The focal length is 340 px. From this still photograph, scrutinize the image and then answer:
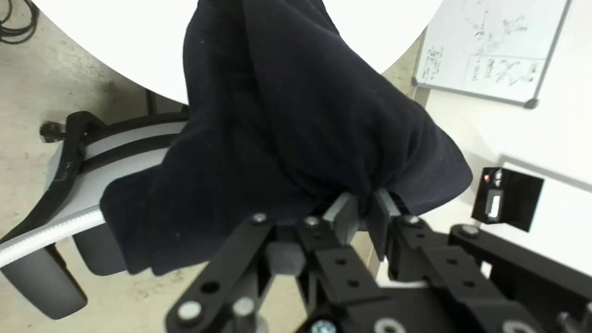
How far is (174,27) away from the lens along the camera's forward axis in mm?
570

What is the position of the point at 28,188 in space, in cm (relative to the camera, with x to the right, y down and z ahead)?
(-102.8, 8.5, 130.6)

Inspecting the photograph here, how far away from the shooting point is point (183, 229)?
177 mm

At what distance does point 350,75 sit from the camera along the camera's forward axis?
0.529 feet

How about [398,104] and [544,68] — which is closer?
[398,104]

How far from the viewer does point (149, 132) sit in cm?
86.3

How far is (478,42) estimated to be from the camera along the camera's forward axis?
1447 millimetres

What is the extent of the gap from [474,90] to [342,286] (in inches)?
63.73

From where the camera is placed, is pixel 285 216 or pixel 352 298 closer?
pixel 352 298

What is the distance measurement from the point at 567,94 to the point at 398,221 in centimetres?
140.7

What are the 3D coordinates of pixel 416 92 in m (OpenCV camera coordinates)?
(0.624, -0.390, 1.772)

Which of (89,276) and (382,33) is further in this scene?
(89,276)

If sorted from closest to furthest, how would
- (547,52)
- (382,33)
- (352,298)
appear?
1. (352,298)
2. (382,33)
3. (547,52)

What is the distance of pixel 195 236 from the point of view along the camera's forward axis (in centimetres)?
17.7

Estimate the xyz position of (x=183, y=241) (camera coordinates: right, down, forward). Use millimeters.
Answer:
(-59, 39, 178)

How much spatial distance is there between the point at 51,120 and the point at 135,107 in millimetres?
291

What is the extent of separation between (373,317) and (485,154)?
158.5cm

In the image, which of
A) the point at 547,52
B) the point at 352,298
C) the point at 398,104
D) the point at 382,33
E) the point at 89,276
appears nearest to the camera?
the point at 352,298

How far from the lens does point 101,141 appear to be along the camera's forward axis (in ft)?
2.75

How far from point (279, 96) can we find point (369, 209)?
7.1 centimetres

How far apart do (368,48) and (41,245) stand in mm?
665

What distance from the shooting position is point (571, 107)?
1167 millimetres

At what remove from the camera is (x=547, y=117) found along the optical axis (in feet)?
4.05
